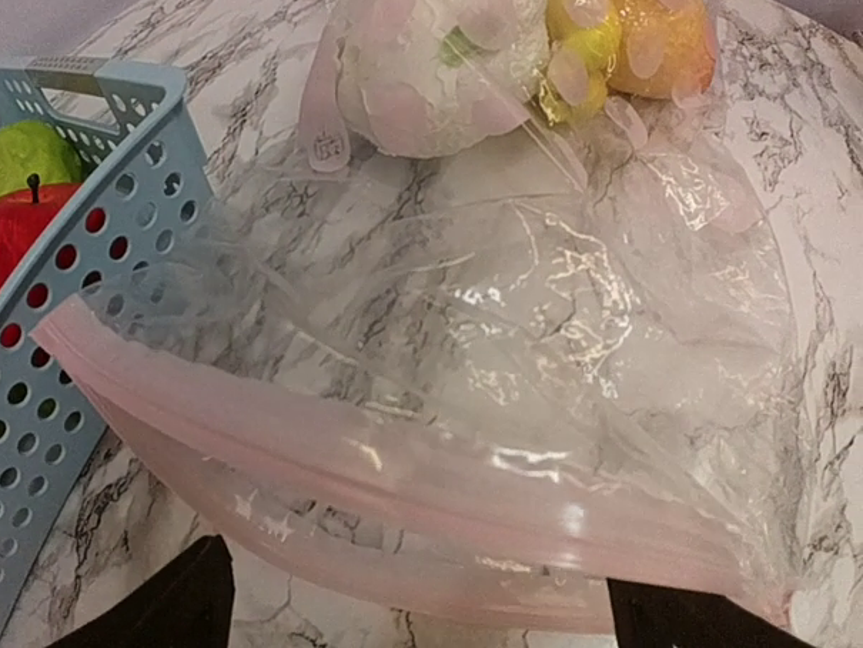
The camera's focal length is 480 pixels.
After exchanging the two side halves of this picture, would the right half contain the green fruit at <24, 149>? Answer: yes
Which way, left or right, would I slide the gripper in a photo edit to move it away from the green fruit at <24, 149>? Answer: right
